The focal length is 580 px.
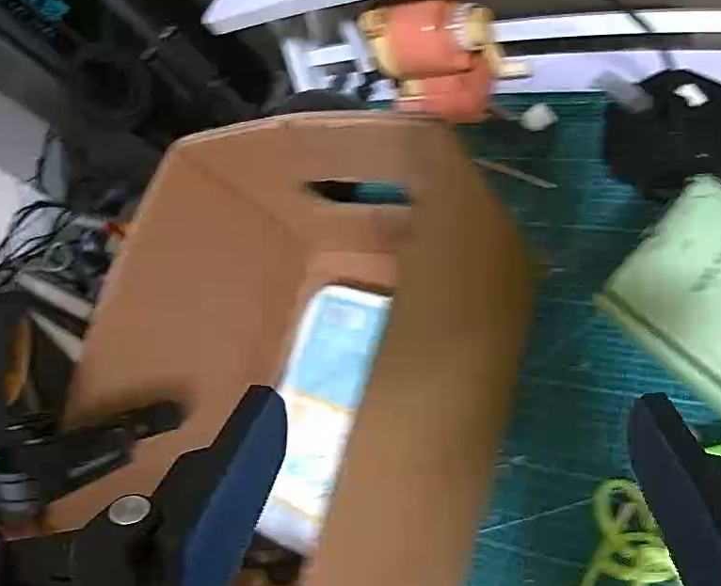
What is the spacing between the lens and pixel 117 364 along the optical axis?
32.0 cm

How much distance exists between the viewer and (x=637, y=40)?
35.9cm

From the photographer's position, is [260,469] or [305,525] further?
[305,525]

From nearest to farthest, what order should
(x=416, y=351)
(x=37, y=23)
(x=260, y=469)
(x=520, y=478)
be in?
(x=260, y=469)
(x=416, y=351)
(x=520, y=478)
(x=37, y=23)

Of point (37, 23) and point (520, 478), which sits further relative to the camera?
point (37, 23)

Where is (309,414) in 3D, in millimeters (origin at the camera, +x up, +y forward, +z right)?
(-83, 392, -37)

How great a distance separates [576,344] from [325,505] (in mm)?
193

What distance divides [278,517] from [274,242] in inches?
7.51

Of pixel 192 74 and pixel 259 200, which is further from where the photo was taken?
pixel 192 74

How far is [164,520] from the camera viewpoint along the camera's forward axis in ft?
0.252

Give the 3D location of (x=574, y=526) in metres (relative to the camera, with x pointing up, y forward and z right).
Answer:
(-0.131, 0.284, 0.112)

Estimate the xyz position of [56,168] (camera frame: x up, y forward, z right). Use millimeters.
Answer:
(198, 886, -533)

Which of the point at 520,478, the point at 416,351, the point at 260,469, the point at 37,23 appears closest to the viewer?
the point at 260,469

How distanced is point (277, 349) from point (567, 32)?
310mm

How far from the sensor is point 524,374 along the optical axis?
1.084ft

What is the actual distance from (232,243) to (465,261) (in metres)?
0.168

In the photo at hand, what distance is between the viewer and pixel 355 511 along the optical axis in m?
0.207

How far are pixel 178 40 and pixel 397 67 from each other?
0.660 ft

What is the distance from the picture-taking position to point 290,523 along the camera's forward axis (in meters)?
0.376

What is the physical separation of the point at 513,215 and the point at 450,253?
0.484 ft

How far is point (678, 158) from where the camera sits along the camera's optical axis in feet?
1.030

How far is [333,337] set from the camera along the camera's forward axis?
15.57 inches

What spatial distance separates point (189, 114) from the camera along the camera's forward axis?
52.1 centimetres
